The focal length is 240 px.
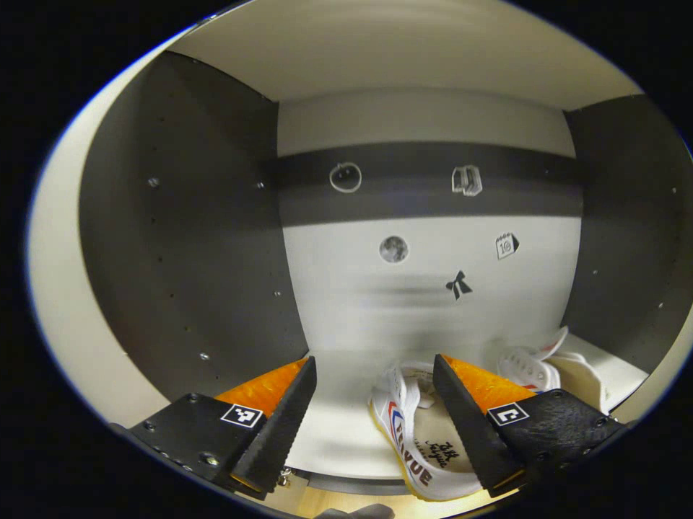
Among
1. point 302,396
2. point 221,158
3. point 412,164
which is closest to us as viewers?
point 302,396

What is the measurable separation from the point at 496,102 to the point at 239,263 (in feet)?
1.423

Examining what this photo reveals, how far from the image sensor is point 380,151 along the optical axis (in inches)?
10.76

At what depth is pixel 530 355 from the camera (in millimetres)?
143

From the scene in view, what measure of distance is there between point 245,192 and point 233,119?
0.103 metres

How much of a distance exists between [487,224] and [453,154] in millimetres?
120

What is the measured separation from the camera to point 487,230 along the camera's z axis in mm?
275

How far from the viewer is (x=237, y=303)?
8.86 inches

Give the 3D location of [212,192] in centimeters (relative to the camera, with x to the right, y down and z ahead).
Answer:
(-13.1, -7.2, 18.6)

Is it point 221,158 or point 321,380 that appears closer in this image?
point 221,158

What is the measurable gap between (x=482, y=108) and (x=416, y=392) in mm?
407

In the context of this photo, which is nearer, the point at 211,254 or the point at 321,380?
the point at 211,254

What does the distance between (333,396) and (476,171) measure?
38.6 cm

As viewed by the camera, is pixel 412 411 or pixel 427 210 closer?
pixel 412 411

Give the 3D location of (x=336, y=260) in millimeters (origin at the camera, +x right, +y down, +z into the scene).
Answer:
(-14, 2, 325)

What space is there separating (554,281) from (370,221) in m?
0.332

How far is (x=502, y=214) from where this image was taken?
26.4 centimetres

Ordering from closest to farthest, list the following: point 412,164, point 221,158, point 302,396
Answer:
point 302,396 → point 221,158 → point 412,164

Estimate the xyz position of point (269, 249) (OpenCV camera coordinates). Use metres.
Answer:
(-0.102, -0.015, 0.294)

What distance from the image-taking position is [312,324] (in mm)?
365

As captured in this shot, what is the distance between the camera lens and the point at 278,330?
297 millimetres

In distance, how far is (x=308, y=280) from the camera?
0.342m

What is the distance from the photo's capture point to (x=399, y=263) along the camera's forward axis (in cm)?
31.0
